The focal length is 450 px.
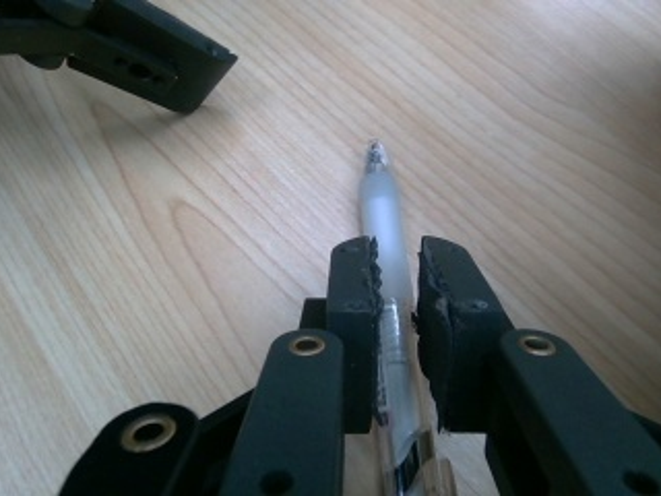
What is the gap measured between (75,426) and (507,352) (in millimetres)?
95

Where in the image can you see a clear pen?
(383, 211)

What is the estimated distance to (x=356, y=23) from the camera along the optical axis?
173mm

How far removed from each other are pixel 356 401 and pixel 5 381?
8.6 cm

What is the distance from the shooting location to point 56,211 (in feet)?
0.428

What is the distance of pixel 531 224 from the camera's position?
131mm

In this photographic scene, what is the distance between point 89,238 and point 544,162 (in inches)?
5.48

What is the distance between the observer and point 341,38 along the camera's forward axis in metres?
0.169

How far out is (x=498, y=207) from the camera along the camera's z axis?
134 mm

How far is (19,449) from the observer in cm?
10.2

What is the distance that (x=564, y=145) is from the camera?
14.7cm

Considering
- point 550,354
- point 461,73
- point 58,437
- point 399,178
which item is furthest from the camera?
point 461,73

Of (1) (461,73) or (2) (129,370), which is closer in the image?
(2) (129,370)

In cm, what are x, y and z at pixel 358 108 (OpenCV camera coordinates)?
(1.0, -4.7, 15.2)

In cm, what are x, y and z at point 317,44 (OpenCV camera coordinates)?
(-0.5, -7.6, 16.7)

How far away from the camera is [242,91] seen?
0.155m

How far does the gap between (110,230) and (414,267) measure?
3.31 inches
